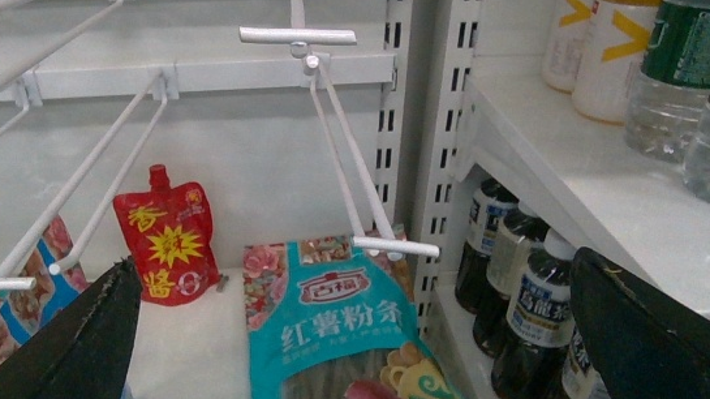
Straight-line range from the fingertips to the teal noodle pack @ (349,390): 39.5 cm.
